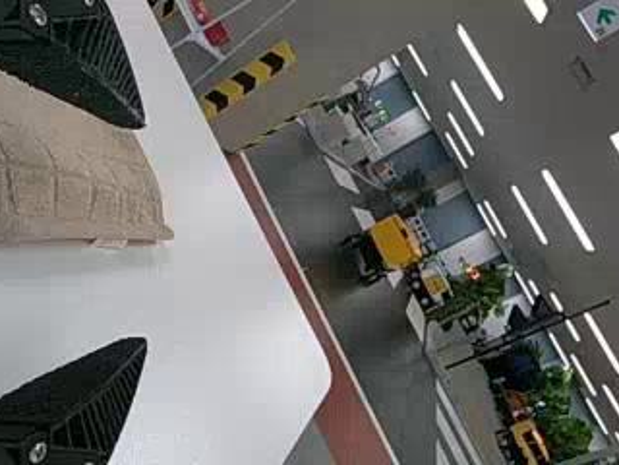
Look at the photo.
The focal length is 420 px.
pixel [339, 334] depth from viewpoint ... 3.33 meters
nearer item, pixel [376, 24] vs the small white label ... The small white label
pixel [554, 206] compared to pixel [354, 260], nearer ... Pixel [354, 260]
